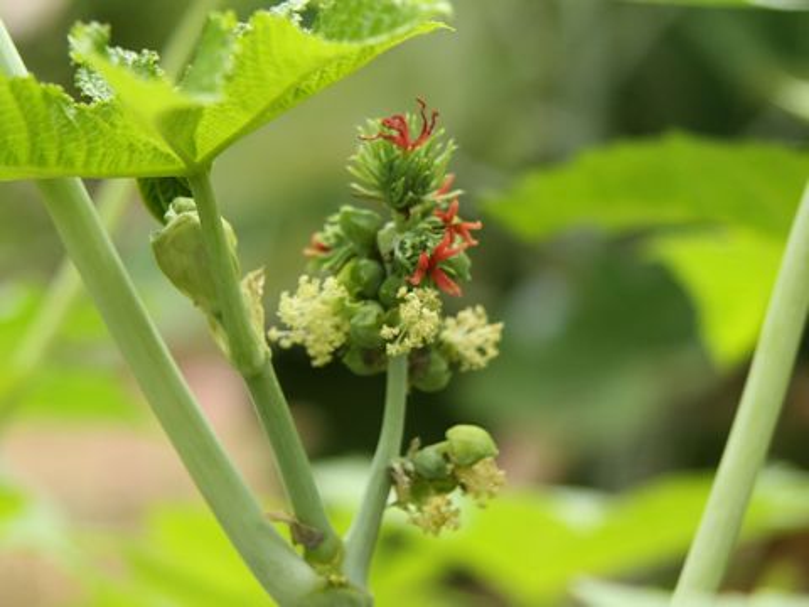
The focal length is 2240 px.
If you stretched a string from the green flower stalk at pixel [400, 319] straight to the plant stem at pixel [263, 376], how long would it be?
roughly 2.3 cm
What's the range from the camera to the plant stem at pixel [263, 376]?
roughly 34.0 cm
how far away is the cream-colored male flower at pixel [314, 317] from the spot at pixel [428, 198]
roughly 2.6 cm
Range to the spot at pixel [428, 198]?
roughly 34.8 cm
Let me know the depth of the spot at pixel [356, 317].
roughly 34.7 cm
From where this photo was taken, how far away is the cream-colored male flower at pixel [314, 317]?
roughly 35.2 cm
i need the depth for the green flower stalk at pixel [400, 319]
roughly 34.4 cm
